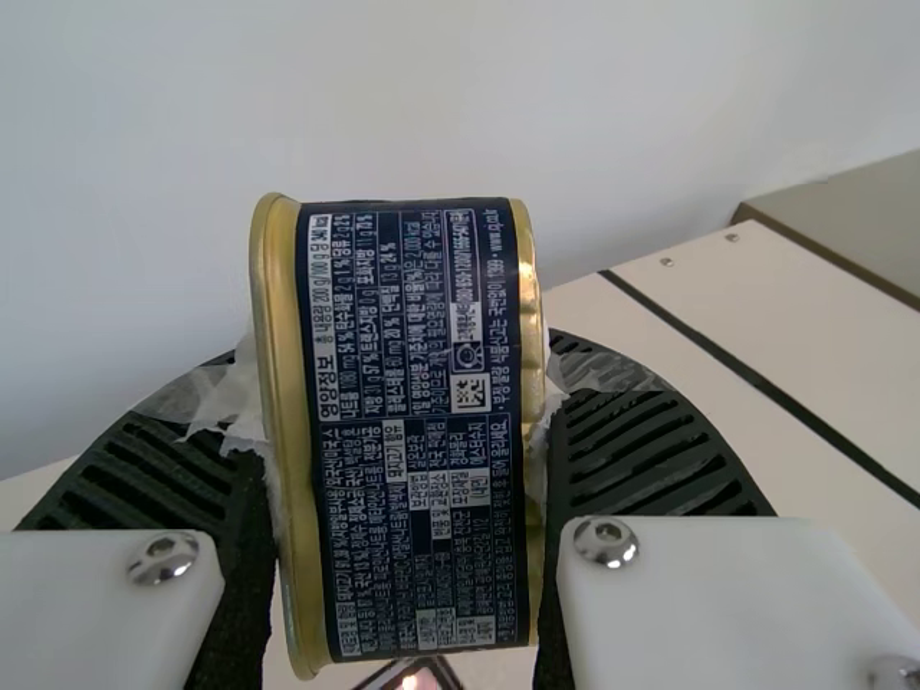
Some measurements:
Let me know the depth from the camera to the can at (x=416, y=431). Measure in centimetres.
9.6 centimetres
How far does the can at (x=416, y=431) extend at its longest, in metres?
0.082 metres
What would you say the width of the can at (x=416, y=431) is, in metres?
0.046 metres
